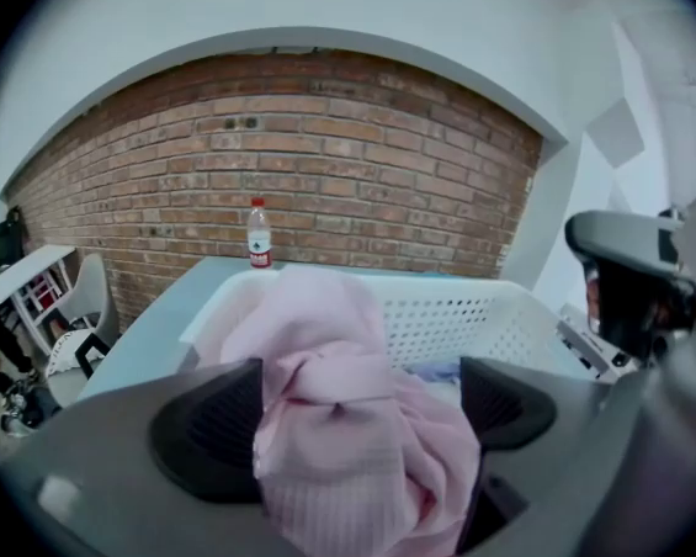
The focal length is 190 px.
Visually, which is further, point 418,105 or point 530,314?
point 418,105

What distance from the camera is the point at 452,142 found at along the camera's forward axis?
459 mm

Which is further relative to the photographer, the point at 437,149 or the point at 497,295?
the point at 437,149

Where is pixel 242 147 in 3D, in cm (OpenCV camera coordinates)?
(-32.7, -39.0, 45.2)

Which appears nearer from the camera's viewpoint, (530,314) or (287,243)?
(530,314)

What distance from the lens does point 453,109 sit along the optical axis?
401 millimetres

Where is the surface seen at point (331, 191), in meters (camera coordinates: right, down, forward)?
(-0.052, -0.267, 0.538)

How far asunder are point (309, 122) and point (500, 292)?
61.2 cm

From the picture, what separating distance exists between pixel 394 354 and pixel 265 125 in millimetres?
657

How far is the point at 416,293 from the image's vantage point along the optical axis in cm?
19.5

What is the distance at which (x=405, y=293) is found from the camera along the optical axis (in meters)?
0.193

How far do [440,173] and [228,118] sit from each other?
0.691 m

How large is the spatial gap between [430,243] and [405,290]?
0.526 m

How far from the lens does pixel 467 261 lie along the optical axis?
0.684 metres

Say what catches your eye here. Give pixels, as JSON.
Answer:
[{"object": "bunched pink cloth", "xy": [327, 481]}]

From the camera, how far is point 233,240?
0.599 metres

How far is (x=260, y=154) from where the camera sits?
469 mm

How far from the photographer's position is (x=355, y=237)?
2.020ft
